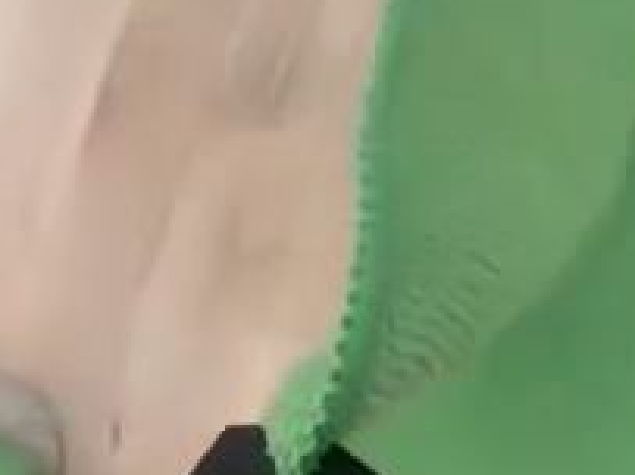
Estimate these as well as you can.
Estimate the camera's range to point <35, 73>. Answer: 382 mm
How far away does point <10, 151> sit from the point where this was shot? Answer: 379 mm
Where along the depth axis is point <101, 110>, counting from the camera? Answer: 366 mm
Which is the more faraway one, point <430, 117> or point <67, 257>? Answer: Point <67, 257>
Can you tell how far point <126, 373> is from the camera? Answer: 336 mm
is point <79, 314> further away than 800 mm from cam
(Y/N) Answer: N
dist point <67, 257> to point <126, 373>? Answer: 51 mm
